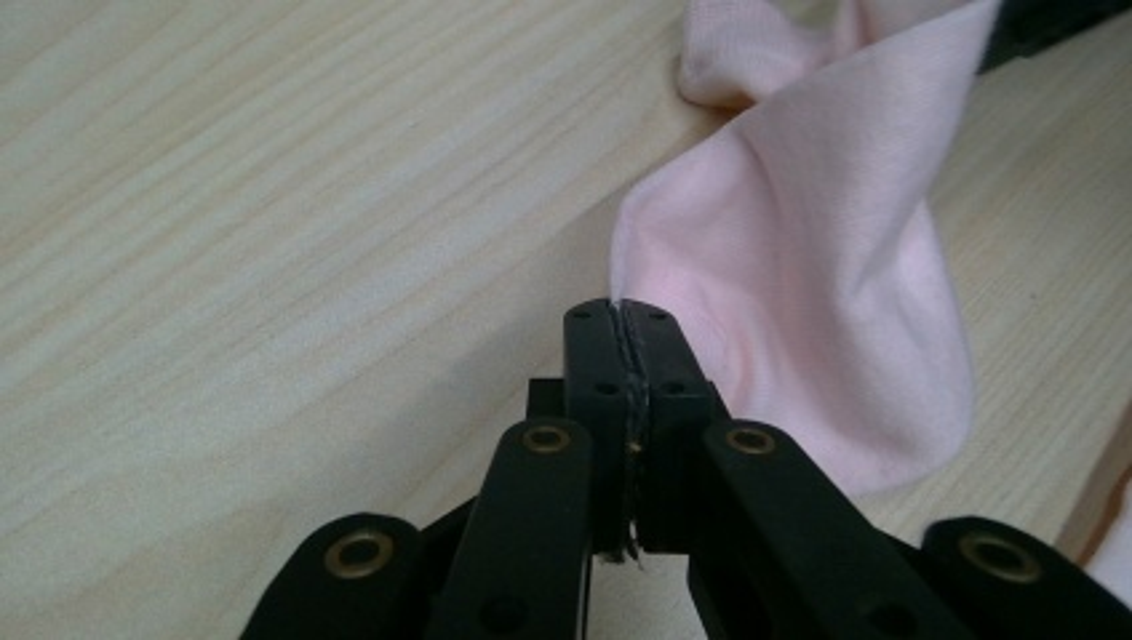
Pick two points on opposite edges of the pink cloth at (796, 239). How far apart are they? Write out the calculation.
Real span ≈ 5.9 cm
Opposite edges: (616, 229), (938, 247)
Apparent span = √((938 - 616)² + (247 - 229)²) = 323 px
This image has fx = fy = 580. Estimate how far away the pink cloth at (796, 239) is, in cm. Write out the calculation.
Depth = focal length × real span / apparent span = 580 × 5.9 / 323 = 10.6 cm
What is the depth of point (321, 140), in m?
0.14
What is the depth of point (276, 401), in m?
0.12
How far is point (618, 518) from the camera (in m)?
0.07
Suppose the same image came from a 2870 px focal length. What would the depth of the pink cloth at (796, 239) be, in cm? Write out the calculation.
Depth = focal length × real span / apparent span = 2870 × 5.9 / 323 = 52.4 cm
